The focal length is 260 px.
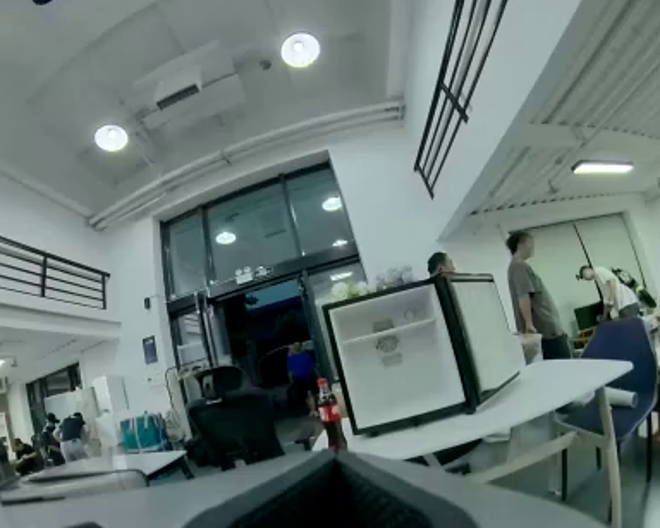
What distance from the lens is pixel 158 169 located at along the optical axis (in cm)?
437.6

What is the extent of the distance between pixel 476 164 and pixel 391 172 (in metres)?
1.943

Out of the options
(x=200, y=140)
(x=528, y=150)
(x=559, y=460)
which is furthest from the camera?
(x=200, y=140)

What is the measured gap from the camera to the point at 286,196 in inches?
190.70

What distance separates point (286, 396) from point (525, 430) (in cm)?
365.1

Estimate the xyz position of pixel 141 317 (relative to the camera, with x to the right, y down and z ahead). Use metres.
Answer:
(-3.360, 0.792, 4.033)

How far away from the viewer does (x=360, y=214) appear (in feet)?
13.781

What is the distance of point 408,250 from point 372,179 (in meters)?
1.365

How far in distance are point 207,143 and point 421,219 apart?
3.859 meters

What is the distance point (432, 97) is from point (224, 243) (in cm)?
401.1

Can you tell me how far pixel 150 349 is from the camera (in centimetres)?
382.6

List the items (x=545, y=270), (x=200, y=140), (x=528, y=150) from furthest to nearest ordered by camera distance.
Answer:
(x=200, y=140)
(x=545, y=270)
(x=528, y=150)

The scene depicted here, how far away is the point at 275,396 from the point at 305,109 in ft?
15.901

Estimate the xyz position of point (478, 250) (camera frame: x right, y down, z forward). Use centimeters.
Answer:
(229.7, -29.4, 377.3)

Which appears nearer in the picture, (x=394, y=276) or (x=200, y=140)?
(x=394, y=276)

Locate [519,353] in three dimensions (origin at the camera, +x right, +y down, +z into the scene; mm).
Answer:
(779, 329, 865)

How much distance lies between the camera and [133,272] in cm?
432.7

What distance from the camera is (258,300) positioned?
4358 millimetres

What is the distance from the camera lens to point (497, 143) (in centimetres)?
207.3

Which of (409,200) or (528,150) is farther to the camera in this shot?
(409,200)

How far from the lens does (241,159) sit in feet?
15.406

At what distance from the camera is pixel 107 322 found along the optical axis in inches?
149.76

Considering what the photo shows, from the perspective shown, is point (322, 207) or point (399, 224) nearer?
point (399, 224)
